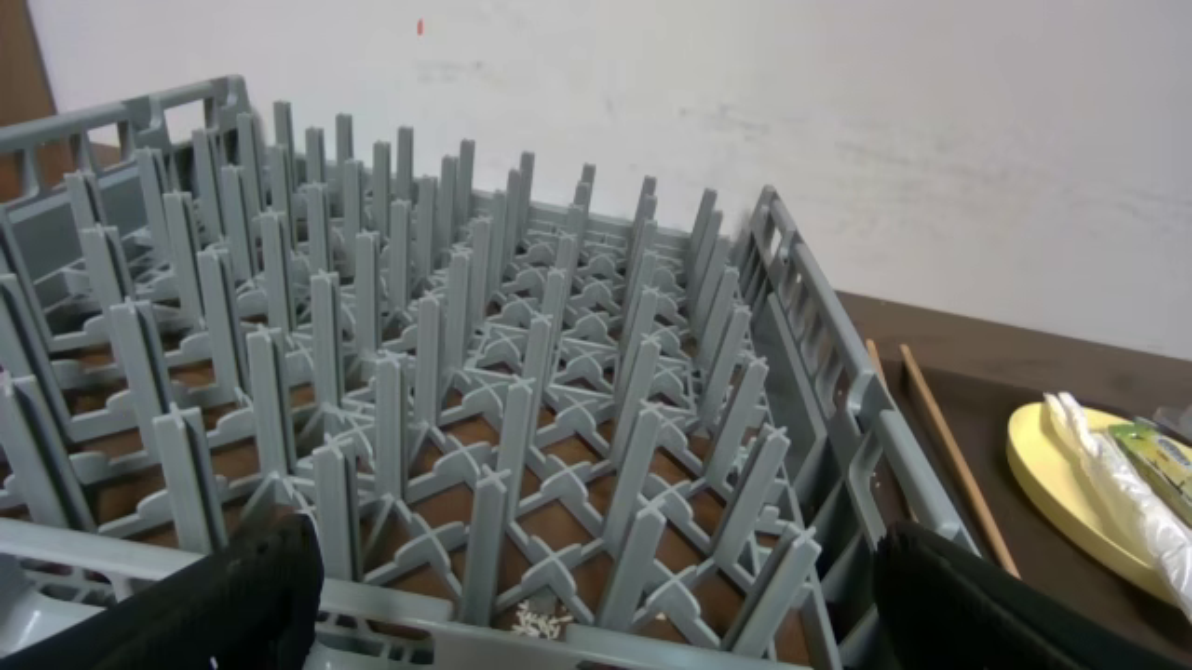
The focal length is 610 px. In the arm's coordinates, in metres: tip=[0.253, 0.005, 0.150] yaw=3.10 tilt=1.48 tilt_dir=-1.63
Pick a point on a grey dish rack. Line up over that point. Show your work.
Grey dish rack: pixel (436, 300)
Spot straight below the gripper: below the image
Error right in the image ≈ -0.065 m
Error up in the image ≈ 0.188 m
Image right, in the arm's axes = (cos(yaw), sin(yaw)) = (cos(3.10), sin(3.10)) = (-0.999, 0.042)
Image up, in the arm's axes = (-sin(yaw), cos(yaw)) = (-0.042, -0.999)
Move = error right * image right + error up * image up = -0.065 * (-0.999, 0.042) + 0.188 * (-0.042, -0.999) = (0.057, -0.191) m
New position = tip + move = (0.253, 0.005) + (0.057, -0.191) = (0.310, -0.186) m
Length of the move = sqrt(0.057^2 + (-0.191)^2) = 0.199 m
Lined up before the move (within 0.02 m)? 0.199 >= 0.02, so no
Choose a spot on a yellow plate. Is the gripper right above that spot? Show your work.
Yellow plate: pixel (1045, 466)
Spot straight below the gripper: below the image
Error right in the image ≈ 0.338 m
Error up in the image ≈ 0.241 m
Image right, in the arm's axes = (cos(yaw), sin(yaw)) = (cos(3.10), sin(3.10)) = (-0.999, 0.042)
Image up, in the arm's axes = (-sin(yaw), cos(yaw)) = (-0.042, -0.999)
Move = error right * image right + error up * image up = 0.338 * (-0.999, 0.042) + 0.241 * (-0.042, -0.999) = (-0.348, -0.227) m
New position = tip + move = (0.253, 0.005) + (-0.348, -0.227) = (-0.095, -0.222) m
Length of the move = sqrt((-0.348)^2 + (-0.227)^2) = 0.415 m
Lined up (within 0.02 m)? 0.415 >= 0.02, so no
